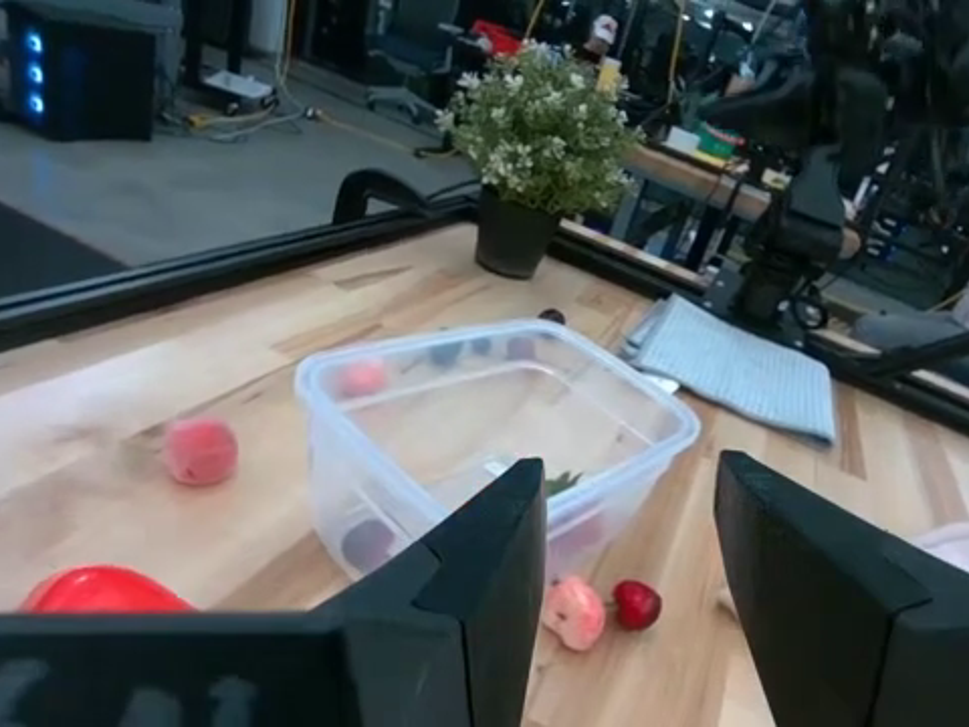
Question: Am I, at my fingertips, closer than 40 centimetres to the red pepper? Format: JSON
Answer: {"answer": true}

